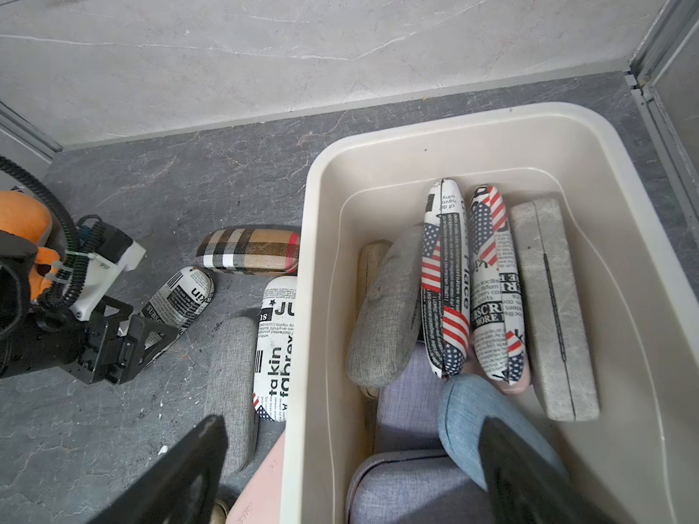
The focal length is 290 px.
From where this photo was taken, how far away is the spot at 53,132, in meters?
0.681
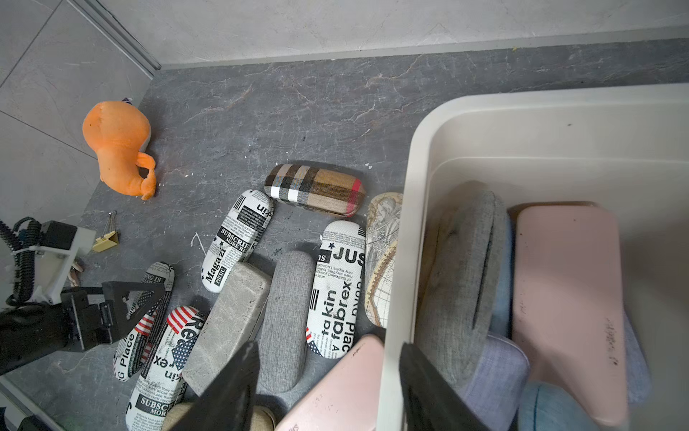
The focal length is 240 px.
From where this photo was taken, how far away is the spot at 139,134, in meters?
0.516
